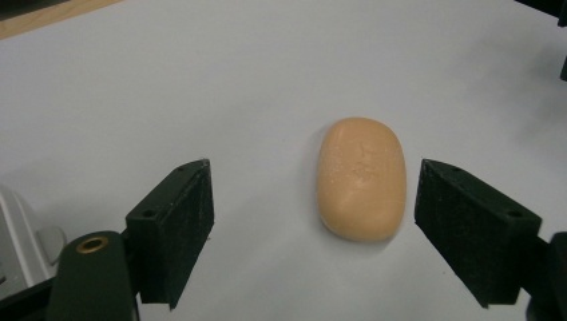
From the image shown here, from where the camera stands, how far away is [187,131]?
22.6 centimetres

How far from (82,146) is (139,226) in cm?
19.2

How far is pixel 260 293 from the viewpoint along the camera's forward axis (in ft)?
0.543

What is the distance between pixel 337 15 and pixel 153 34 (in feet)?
0.652

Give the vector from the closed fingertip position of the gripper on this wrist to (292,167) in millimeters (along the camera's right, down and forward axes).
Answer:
(-3, -2, 99)

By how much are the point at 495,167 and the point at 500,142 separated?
29 millimetres

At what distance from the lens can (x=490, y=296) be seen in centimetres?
7.0

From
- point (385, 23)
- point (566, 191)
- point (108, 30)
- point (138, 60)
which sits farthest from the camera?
point (385, 23)

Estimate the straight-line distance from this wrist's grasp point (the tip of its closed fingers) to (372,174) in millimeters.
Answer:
83

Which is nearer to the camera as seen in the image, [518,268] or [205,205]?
[518,268]

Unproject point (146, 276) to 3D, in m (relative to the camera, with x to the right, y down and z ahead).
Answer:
(-0.032, 0.027, 0.068)

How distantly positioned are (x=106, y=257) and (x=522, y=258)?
0.092 m

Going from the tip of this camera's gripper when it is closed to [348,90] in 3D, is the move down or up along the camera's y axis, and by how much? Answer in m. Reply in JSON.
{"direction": "up", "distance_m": 0.070}

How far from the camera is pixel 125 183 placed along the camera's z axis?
0.199 m

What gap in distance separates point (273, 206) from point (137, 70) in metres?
0.181

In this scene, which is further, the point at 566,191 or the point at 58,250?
the point at 566,191

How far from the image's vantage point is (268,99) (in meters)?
0.248

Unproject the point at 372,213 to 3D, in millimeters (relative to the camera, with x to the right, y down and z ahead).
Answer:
(53, 31, 173)

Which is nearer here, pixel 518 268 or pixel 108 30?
pixel 518 268

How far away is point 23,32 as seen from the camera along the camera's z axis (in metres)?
0.292

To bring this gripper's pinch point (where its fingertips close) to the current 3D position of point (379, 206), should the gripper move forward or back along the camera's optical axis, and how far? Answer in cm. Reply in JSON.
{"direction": "forward", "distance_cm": 6.1}

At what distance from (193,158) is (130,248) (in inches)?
5.94

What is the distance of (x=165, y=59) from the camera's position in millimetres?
270

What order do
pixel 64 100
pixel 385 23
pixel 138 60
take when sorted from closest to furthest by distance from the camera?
pixel 64 100 → pixel 138 60 → pixel 385 23

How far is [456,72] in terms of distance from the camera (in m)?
0.281

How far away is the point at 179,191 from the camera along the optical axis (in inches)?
3.04

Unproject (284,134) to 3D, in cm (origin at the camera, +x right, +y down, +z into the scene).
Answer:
(0.0, -2.1, 22.8)
